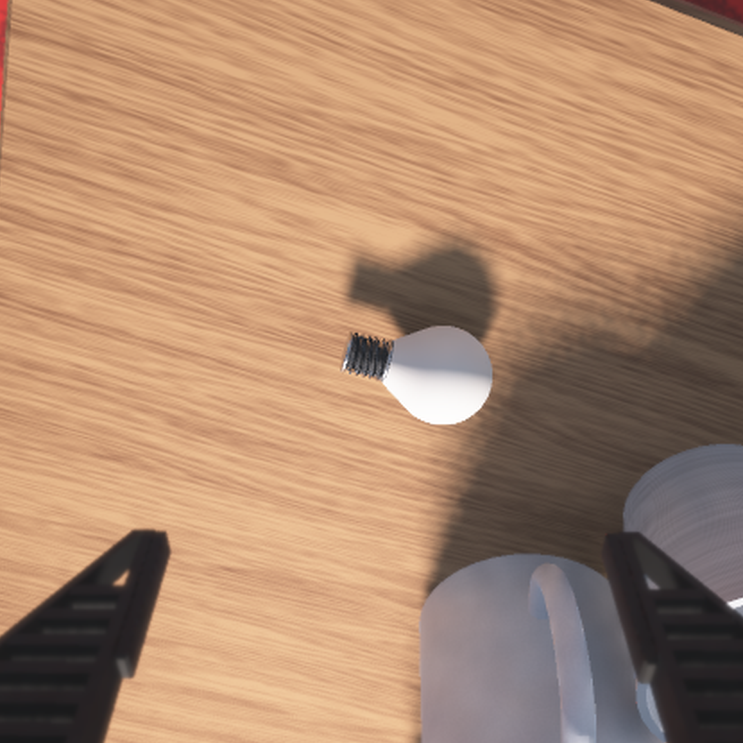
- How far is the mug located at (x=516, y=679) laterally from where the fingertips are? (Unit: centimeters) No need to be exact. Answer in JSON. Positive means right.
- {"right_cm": 5}
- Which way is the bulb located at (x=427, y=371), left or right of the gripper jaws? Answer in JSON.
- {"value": "right"}
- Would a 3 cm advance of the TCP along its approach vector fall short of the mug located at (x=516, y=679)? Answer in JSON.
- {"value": true}
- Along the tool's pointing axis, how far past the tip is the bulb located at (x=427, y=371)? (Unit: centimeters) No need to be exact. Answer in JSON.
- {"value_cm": 12}
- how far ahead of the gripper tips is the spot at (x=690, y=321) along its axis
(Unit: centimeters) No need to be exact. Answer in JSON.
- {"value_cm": 14}
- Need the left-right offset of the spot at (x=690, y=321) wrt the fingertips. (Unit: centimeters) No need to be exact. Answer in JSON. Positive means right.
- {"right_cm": 10}
